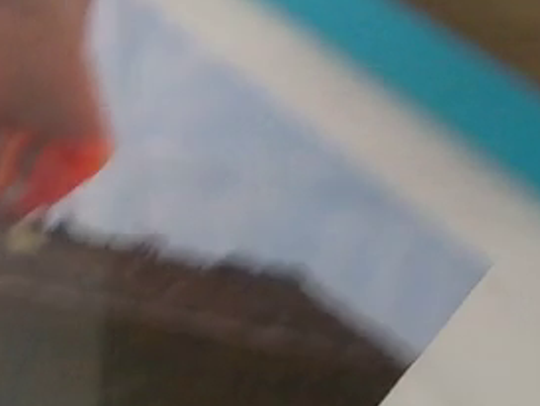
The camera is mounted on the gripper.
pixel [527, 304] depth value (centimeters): 19.2
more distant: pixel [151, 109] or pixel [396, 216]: pixel [151, 109]
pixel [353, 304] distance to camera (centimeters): 21.1
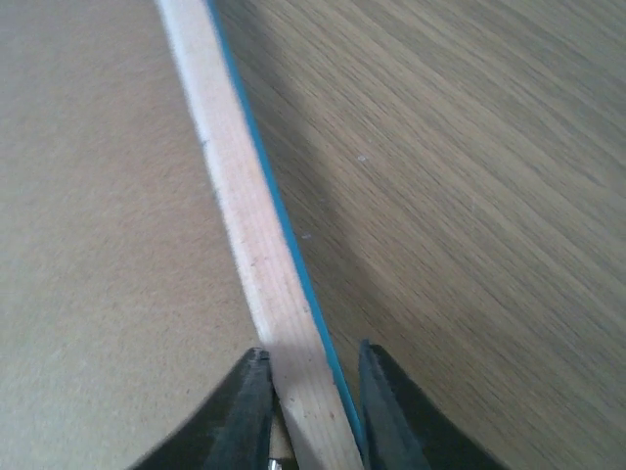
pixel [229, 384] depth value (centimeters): 7.5
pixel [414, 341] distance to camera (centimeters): 10.6
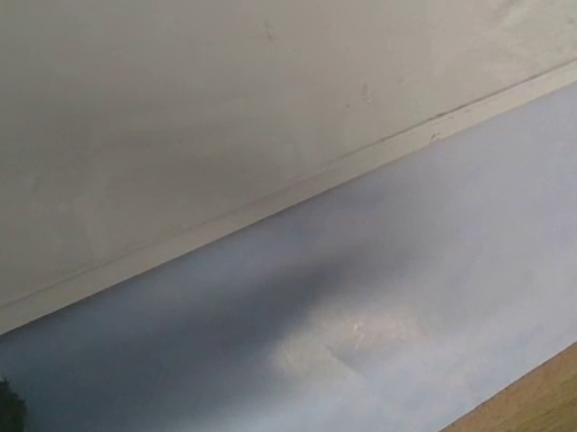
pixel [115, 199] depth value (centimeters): 10.2
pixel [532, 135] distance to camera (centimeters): 14.1
